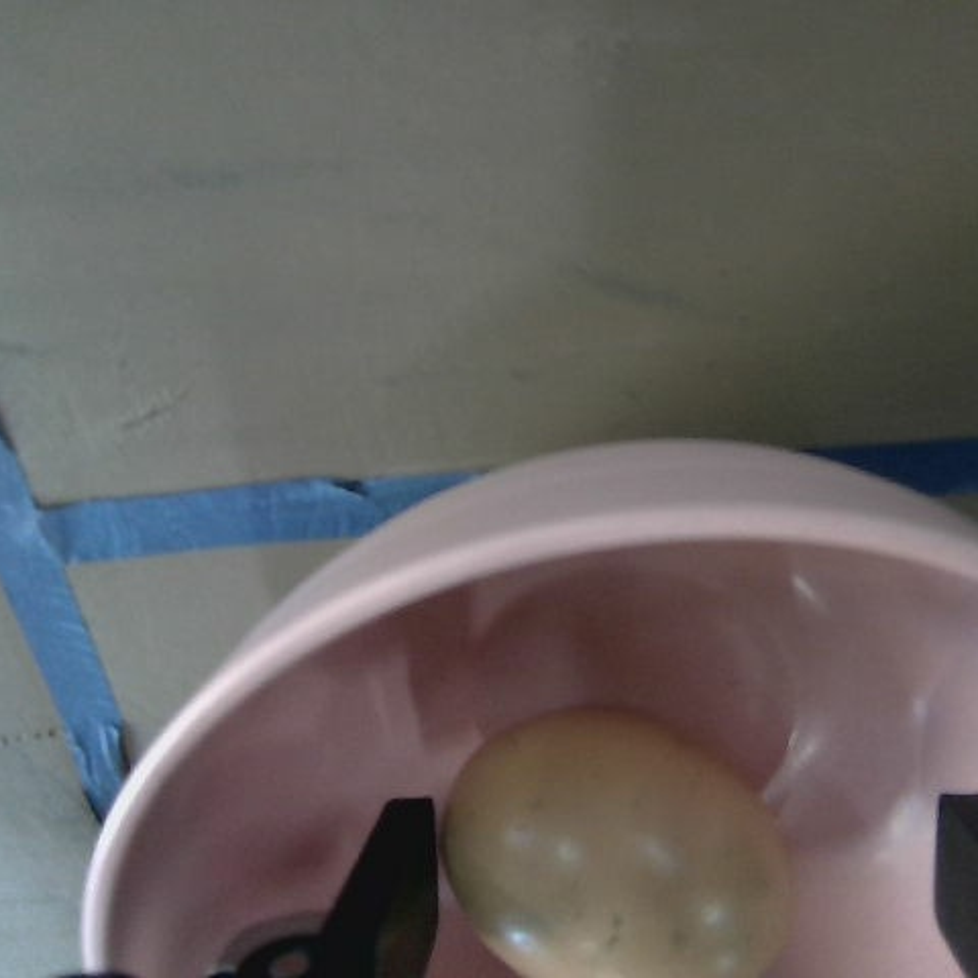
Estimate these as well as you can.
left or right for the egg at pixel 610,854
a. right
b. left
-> b. left
